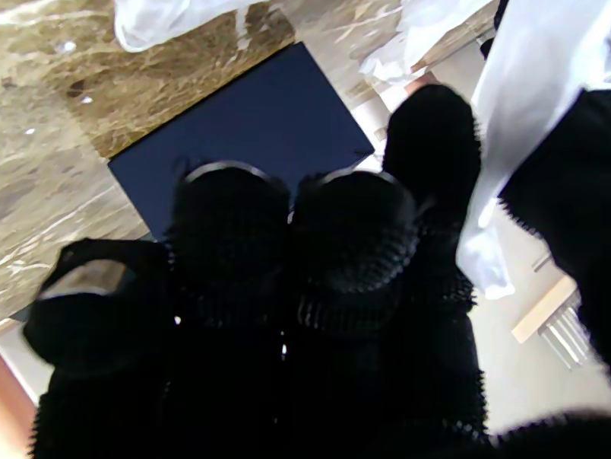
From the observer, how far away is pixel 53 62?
0.132 m

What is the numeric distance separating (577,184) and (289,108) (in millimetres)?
179

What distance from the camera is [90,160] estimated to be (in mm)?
213

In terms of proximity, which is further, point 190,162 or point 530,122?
point 190,162

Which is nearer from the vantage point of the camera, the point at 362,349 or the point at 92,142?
the point at 362,349

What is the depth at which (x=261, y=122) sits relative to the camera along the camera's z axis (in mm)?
225

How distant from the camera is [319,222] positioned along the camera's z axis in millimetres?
75

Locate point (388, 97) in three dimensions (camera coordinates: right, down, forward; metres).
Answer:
(0.140, -0.222, 0.686)

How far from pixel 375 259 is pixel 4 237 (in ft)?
0.798

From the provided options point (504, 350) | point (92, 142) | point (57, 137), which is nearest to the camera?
point (57, 137)

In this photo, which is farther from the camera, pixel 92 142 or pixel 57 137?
pixel 92 142

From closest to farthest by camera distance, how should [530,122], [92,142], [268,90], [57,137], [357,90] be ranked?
[530,122]
[57,137]
[92,142]
[268,90]
[357,90]

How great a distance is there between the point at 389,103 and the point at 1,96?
631 mm

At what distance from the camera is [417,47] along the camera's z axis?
13.21 inches

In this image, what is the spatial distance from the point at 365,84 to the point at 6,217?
35.7 centimetres

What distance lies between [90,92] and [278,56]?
10.6cm

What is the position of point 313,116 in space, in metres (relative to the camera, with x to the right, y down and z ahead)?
(0.005, -0.062, 0.226)

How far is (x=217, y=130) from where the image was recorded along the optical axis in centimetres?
22.4

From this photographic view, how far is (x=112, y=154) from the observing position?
222 mm

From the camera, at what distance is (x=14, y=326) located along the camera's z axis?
0.494 metres

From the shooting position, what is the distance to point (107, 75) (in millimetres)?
155

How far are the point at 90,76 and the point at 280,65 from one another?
107 millimetres

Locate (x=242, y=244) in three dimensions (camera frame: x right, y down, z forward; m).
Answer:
(-0.012, 0.003, 0.079)
